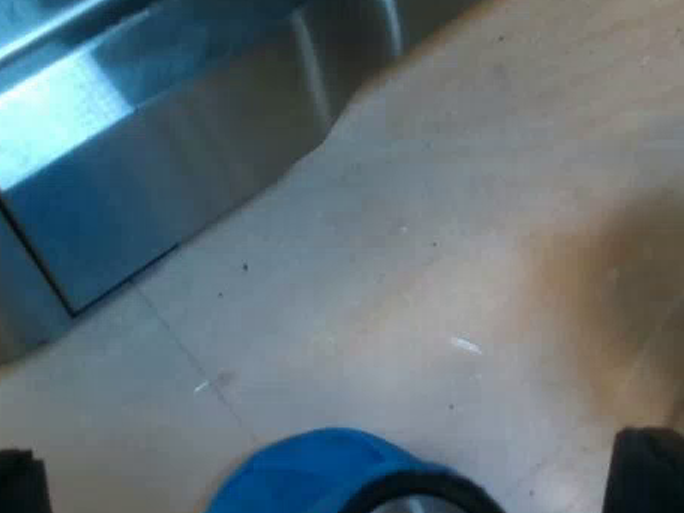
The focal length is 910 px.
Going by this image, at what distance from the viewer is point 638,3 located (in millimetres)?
219

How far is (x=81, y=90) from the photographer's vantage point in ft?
0.419

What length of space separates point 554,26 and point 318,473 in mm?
120

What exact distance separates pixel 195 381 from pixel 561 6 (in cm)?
12.0

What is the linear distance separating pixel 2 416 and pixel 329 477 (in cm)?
6.2

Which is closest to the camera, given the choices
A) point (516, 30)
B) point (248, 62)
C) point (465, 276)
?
point (248, 62)

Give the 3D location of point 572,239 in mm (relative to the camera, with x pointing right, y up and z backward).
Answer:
(48, 4, -194)

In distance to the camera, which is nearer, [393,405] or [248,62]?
[248,62]

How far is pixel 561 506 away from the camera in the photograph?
17.4 centimetres

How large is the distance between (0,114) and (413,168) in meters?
0.094

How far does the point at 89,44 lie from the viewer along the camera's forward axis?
0.129m

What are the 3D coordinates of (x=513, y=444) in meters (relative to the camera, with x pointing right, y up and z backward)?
(0.033, -0.037, -0.177)

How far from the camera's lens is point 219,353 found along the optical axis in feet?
0.567

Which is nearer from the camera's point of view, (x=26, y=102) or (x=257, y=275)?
(x=26, y=102)

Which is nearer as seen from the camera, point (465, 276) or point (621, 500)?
point (621, 500)

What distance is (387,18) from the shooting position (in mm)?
161

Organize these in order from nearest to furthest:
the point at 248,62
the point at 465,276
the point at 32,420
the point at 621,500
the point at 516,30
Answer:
1. the point at 621,500
2. the point at 248,62
3. the point at 32,420
4. the point at 465,276
5. the point at 516,30

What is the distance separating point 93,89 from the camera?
128 millimetres

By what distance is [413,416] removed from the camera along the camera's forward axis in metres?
0.175

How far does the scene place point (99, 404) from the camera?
6.53 inches

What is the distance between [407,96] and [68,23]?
88 mm

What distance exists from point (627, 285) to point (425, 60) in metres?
0.065

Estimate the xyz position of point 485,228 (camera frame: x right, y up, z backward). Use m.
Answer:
(0.030, 0.006, -0.192)
